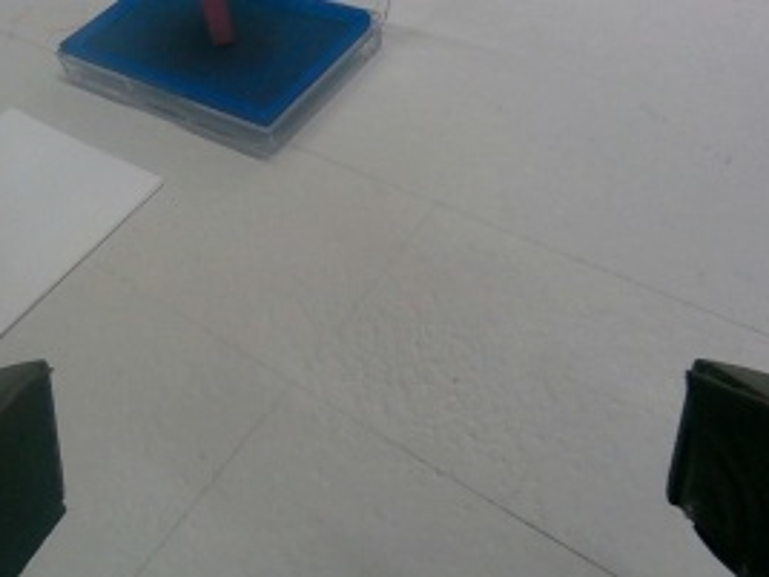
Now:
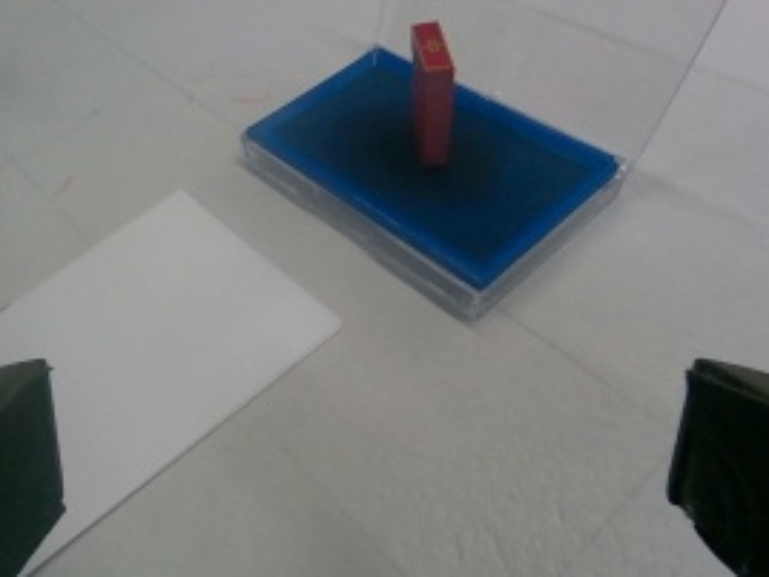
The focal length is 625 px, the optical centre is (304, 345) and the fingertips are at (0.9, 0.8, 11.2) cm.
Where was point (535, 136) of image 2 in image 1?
[301, 6]
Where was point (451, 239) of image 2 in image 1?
[242, 95]
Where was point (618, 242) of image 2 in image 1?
[383, 79]
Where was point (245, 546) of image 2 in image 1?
[98, 355]
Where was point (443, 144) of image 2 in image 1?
[227, 26]
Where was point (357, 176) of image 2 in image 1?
[159, 63]
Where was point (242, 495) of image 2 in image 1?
[91, 319]
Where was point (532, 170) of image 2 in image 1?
[303, 32]
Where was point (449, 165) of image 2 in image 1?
[235, 40]
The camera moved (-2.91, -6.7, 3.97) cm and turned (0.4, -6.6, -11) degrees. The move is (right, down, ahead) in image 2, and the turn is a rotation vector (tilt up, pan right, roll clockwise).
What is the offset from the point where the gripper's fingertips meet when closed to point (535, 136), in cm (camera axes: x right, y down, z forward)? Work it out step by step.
Same point in image 1: (301, 6)
Lens distortion: small
Corrected for the turn = (301, 6) rotated by (-0.4, 6.6, 11) degrees = (438, 20)
Disparity in y = 20 − 136 = -116 px
Pixels from centre = 20 − 345 = -325 px
Depth = (focal length × move down − pixels from centre × move ahead) ÷ disparity = (625 × (-6.7) − (-325) × 3.97) ÷ (-116) = (-4187.5 − (-1290.25)) ÷ (-116) = -2897.25 ÷ (-116) = 25.0 cm
Right of the camera = (x − centre x) × depth ÷ focal length = (535 − 304) × 25.0 ÷ 625 = 9.2 cm
Down from the camera = (y − centre y) × depth ÷ focal length = (136 − 345) × 25.0 ÷ 625 = -8.4 cm
From the fingertips = (right, down, depth) − fingertips = (9.2, -8.4, 25.0) − (0.9, 0.8, 11.2) = (8.3, -9.2, 13.8) cm
Would the fingertips close on that exact spot? no
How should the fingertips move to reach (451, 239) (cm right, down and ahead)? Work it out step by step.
Same point in image 1: (242, 95)
Lens distortion: small
Corrected for the turn = (242, 95) rotated by (-0.4, 6.6, 11) degrees = (362, 100)
Disparity in y = 100 − 239 = -139 px
Pixels from centre = 100 − 345 = -245 px
Depth = (focal length × move down − pixels from centre × move ahead) ÷ disparity = (625 × (-6.7) − (-245) × 3.97) ÷ (-139) = (-4187.5 − (-972.65)) ÷ (-139) = -3214.85 ÷ (-139) = 23.1 cm
Right of the camera = (x − centre x) × depth ÷ focal length = (451 − 304) × 23.1 ÷ 625 = 5.4 cm
Down from the camera = (y − centre y) × depth ÷ focal length = (239 − 345) × 23.1 ÷ 625 = -3.9 cm
From the fingertips = (right, down, depth) − fingertips = (5.4, -3.9, 23.1) − (0.9, 0.8, 11.2) = (4.5, -4.7, 11.9) cm
Would the fingertips close on that exact spot? no
